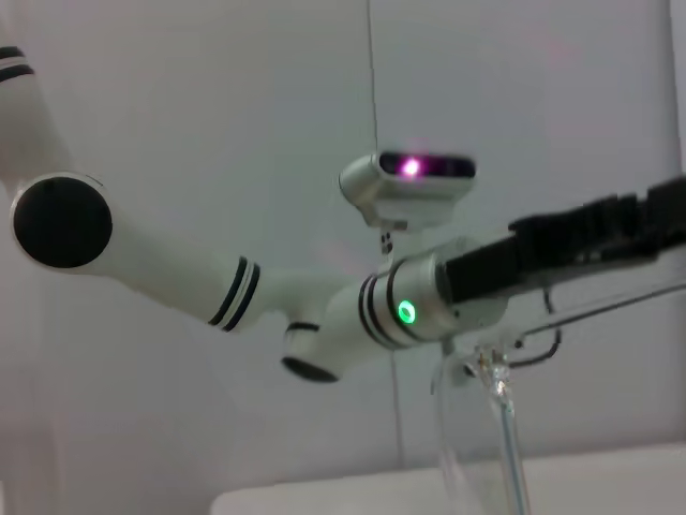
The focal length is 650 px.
The spot at pixel 348,102 has a depth from the camera of 74.8cm.
Seen from the camera, the spot at pixel 358,119 lies at a depth of 75.4cm.
The actual distance between the spot at pixel 462,71 and the spot at pixel 562,466 is close to 49.7cm.
Measured in 3D, the distance from the spot at pixel 629,437 to the spot at pixel 45,385 is 71.7cm.
The distance between the camera and the spot at pixel 462,71 comes out to 76.1cm.
The spot at pixel 562,466 lies at roughly 81.3cm from the camera.
